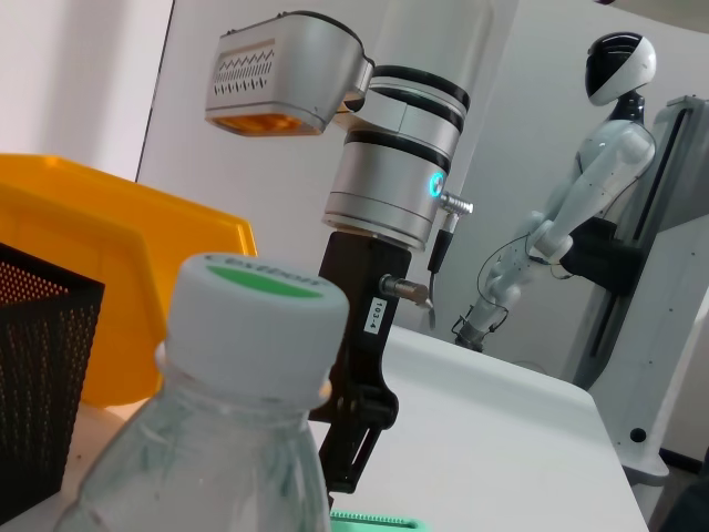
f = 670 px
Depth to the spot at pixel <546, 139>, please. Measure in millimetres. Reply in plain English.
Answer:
The range from the camera to the spot at pixel <546, 139> is 2466 mm.
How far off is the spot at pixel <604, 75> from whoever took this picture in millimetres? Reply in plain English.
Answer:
The camera sees the spot at pixel <604, 75> at a depth of 1896 mm.
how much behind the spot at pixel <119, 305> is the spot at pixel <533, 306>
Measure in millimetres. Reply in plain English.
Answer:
Behind the spot at pixel <119, 305>, at a greater camera distance, sits the spot at pixel <533, 306>, by 2087 mm.
